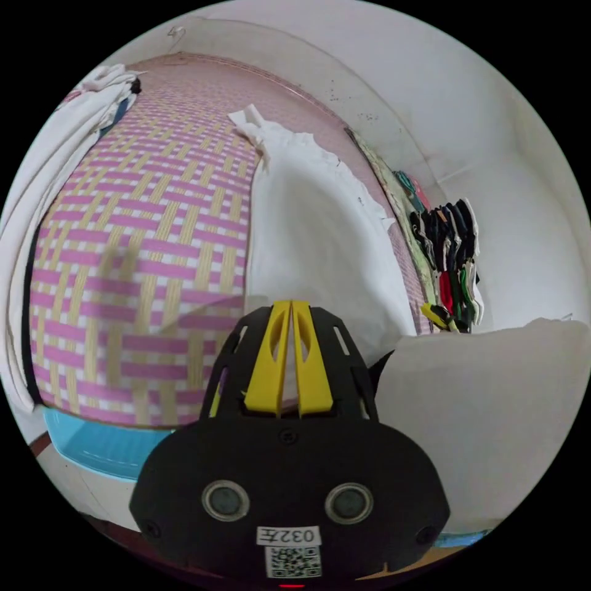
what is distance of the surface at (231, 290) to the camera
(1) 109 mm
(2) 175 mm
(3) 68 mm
2
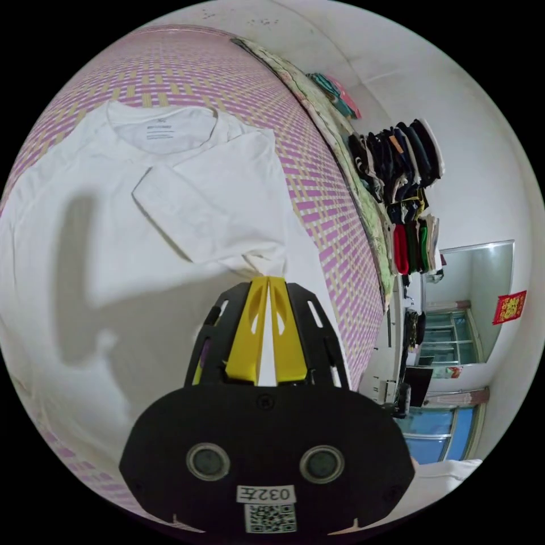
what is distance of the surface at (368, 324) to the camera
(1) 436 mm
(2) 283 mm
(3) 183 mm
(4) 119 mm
1
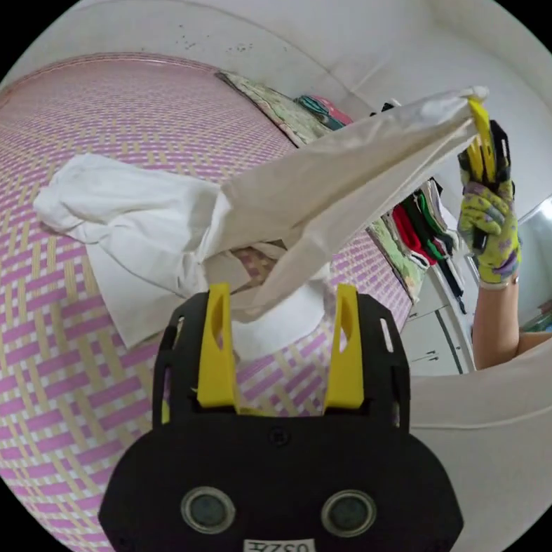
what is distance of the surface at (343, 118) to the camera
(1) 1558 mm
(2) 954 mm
1
